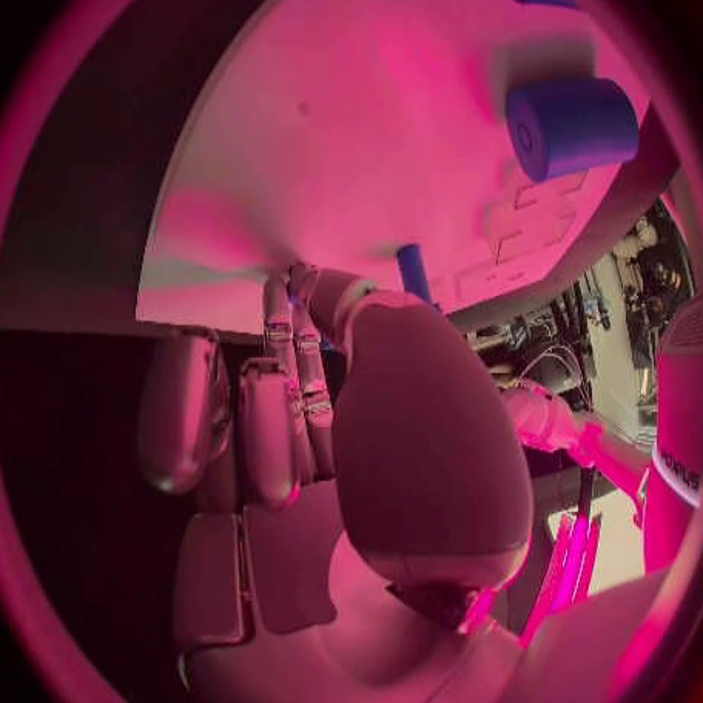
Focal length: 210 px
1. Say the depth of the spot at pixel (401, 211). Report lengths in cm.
Around 11.4 centimeters.
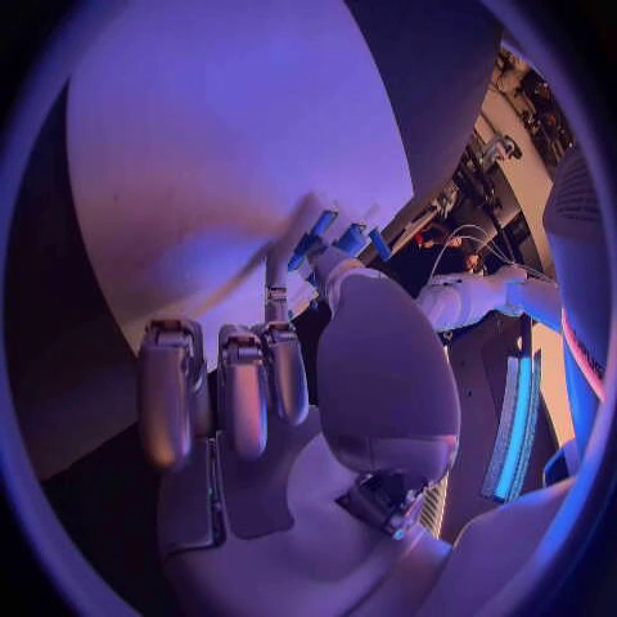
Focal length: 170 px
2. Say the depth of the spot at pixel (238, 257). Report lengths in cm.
Around 10.6 centimeters.
